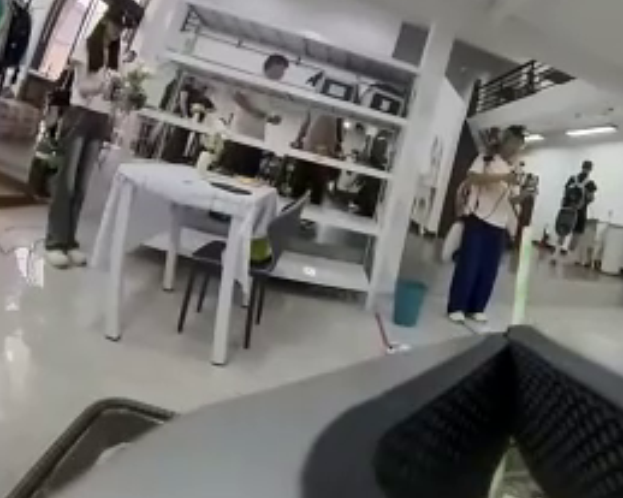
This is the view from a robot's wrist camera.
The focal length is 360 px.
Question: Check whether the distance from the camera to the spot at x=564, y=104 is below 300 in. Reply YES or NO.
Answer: YES.

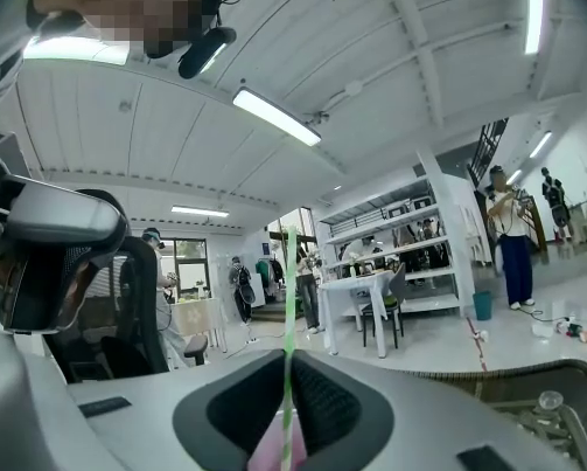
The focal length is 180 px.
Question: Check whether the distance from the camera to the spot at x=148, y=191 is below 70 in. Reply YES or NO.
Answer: NO.

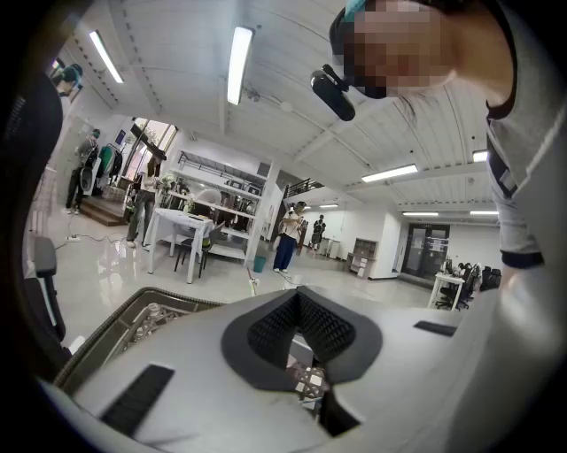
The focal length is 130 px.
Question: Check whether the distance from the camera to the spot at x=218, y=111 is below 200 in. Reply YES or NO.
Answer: YES.

